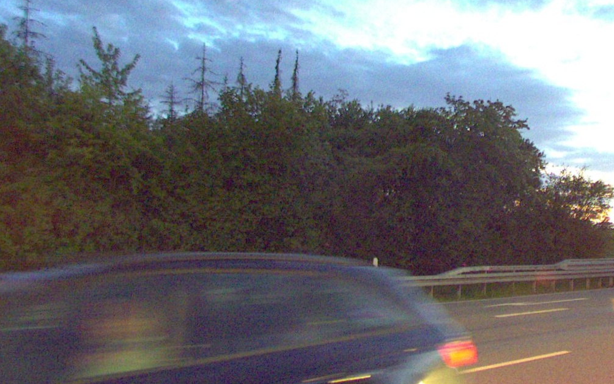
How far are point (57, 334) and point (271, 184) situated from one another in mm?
16981

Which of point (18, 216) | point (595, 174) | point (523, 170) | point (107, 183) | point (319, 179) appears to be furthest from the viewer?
point (595, 174)

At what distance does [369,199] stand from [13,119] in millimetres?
11891

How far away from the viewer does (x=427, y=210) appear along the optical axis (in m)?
23.3

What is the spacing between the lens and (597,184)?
3008 cm

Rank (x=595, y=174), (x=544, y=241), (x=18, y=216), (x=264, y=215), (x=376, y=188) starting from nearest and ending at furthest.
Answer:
(x=18, y=216), (x=264, y=215), (x=376, y=188), (x=544, y=241), (x=595, y=174)

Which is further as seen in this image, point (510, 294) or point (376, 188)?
point (376, 188)

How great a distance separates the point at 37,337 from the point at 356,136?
22396 mm

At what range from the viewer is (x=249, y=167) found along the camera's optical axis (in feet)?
66.0

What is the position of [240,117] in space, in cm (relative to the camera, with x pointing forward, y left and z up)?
(1935, 201, 219)

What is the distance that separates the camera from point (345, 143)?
25.4 m

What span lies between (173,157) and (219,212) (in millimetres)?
2656

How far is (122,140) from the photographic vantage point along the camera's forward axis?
17598mm

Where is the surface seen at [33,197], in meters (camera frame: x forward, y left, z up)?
(17.37, 7.31, -0.18)

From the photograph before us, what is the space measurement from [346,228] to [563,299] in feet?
28.3

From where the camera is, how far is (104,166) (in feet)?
58.3

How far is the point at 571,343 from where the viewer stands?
8872mm

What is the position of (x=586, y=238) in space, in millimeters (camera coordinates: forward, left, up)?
(30105, -14533, -2289)

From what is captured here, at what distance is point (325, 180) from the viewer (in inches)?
920

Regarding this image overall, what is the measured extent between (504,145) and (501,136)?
79 centimetres

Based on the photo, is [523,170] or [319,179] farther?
[523,170]

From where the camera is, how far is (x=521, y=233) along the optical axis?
1056 inches

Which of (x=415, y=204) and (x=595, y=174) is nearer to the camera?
(x=415, y=204)
